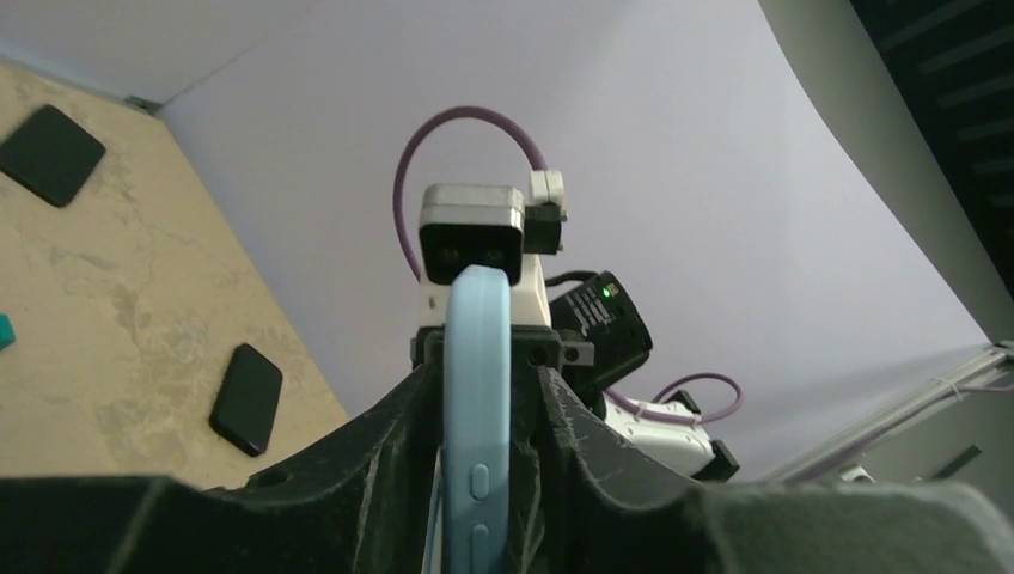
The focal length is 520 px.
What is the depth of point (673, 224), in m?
0.81
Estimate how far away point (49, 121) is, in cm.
56.4
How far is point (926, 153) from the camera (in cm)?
211.3
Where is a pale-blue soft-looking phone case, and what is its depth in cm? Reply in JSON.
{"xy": [476, 335], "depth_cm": 9.9}
